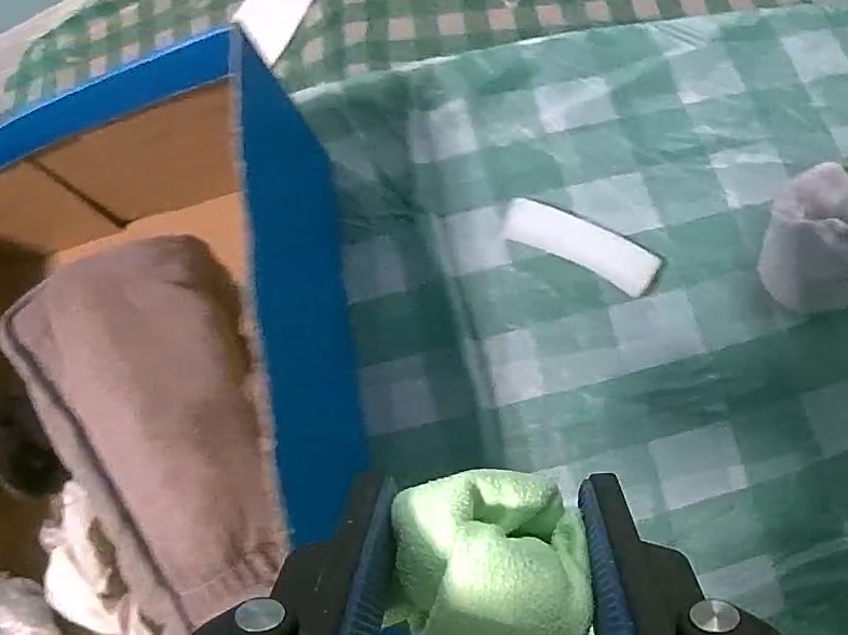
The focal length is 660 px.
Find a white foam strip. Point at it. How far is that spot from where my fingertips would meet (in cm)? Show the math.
Where the fingertips would meet: at (480, 492), depth ~ 13.1 cm
White foam strip: at (583, 253), depth ~ 27.7 cm
Forward = object depth - fingertip depth = 27.7 - 13.1 = 14.6 cm
Right of the fingertips ~ 4.3 cm
Down from the fingertips ~ -6.3 cm
Straight-line distance = sqrt(forward**2 + right**2 + down**2) = sqrt(14.6**2 + 4.3**2 + (-6.3)**2) = 16.5 cm
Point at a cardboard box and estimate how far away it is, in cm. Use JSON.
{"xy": [292, 294], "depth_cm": 21.4}
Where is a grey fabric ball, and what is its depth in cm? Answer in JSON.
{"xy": [820, 251], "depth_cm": 24.0}
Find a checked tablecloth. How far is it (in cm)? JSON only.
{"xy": [701, 413], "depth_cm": 26.4}
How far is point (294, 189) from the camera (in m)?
0.24
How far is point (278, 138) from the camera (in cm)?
23.3
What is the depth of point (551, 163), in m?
0.30
